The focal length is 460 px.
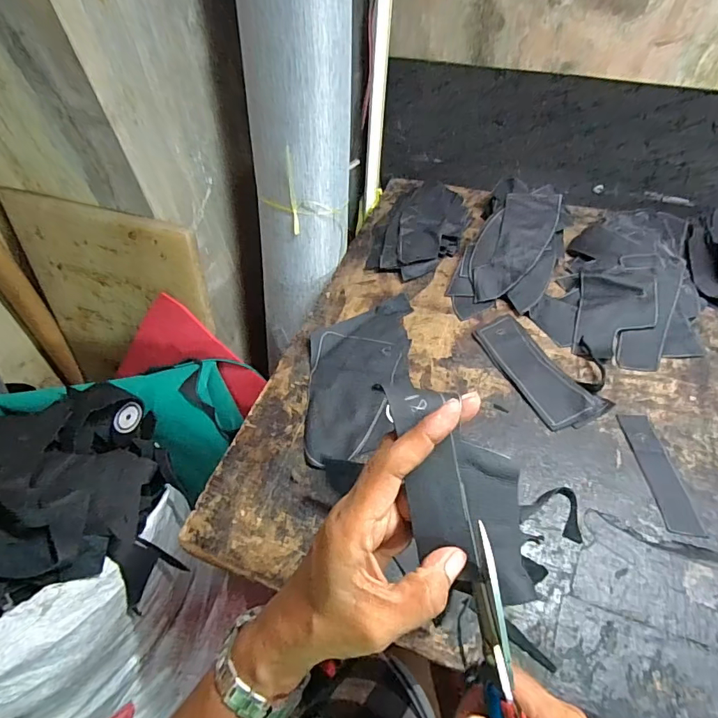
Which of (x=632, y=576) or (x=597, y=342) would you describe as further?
(x=597, y=342)

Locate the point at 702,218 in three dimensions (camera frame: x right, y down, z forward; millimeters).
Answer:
(459, -188, 615)

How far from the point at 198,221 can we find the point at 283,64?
0.241 meters

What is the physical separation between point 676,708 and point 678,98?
0.664 metres

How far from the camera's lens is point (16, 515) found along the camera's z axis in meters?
0.469

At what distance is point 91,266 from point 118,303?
0.198 feet

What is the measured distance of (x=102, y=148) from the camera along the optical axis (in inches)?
19.87

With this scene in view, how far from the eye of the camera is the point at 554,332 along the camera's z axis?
54.0 centimetres

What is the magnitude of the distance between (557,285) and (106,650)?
672mm

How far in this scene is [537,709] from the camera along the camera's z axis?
0.824 ft

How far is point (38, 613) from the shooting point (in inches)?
17.17

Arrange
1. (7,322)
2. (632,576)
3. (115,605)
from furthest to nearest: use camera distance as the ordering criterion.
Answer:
(7,322), (115,605), (632,576)

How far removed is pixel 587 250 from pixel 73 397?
2.251 ft

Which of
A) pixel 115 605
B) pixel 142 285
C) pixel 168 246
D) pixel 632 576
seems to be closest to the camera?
pixel 632 576

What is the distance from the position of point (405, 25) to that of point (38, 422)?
28.84 inches

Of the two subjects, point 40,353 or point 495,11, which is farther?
point 40,353

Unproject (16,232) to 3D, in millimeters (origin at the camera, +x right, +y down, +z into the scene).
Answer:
(-495, -182, 664)

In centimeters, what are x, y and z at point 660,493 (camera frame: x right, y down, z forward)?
(27.5, 12.3, 41.9)

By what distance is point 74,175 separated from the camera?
56.5 cm

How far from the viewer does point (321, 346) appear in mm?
539

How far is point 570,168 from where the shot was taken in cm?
69.5

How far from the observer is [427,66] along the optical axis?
68.1 cm

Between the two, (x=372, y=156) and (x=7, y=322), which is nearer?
(x=372, y=156)
